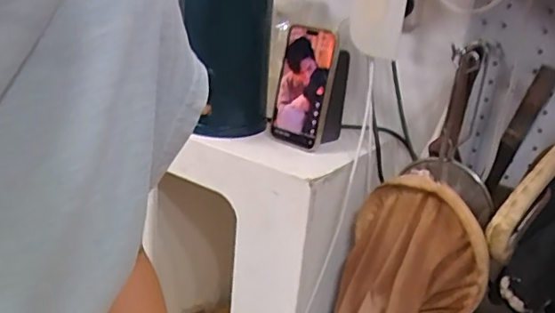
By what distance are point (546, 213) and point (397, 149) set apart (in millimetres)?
325

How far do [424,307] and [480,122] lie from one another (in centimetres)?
27.9

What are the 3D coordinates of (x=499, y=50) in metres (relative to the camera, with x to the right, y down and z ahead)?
(0.306, -0.146, 0.741)

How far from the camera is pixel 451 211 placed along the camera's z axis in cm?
66.2

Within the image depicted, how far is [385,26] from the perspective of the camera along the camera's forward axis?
669mm

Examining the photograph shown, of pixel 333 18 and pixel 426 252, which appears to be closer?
pixel 426 252

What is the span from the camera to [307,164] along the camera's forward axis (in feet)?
2.48

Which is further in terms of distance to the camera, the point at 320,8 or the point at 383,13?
the point at 320,8

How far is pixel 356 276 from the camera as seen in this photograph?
747mm

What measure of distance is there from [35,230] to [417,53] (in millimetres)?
707

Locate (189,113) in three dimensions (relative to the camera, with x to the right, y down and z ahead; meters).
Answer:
(-0.052, -0.026, 0.319)

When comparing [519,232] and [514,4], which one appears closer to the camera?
[519,232]

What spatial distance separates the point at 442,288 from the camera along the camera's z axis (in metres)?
0.66

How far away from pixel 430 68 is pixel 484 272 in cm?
35.3

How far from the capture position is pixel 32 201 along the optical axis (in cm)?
20.5

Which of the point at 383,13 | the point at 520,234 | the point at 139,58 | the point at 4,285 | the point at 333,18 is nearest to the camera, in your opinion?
the point at 4,285

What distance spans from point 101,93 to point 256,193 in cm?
48.3

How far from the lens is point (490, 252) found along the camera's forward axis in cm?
63.0

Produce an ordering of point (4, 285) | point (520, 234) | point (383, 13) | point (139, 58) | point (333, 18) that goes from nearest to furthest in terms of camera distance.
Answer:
1. point (4, 285)
2. point (139, 58)
3. point (520, 234)
4. point (383, 13)
5. point (333, 18)

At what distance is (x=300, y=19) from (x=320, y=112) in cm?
23.9

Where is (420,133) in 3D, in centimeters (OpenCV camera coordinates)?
(22.9, -3.6, 86.4)

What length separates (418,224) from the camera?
68.3 cm

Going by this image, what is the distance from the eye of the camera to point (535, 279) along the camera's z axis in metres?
0.57
